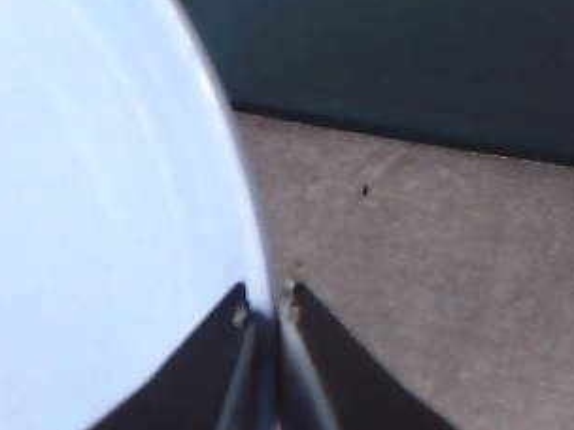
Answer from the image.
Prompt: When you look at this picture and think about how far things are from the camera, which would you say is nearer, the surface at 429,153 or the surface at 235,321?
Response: the surface at 235,321

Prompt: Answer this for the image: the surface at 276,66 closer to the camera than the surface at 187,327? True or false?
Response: false

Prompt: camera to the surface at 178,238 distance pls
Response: 150 millimetres

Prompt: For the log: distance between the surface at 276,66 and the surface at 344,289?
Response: 111 millimetres

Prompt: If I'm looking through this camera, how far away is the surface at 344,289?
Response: 352 millimetres

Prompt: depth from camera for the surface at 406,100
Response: 366 millimetres

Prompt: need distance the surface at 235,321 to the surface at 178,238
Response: 38 millimetres

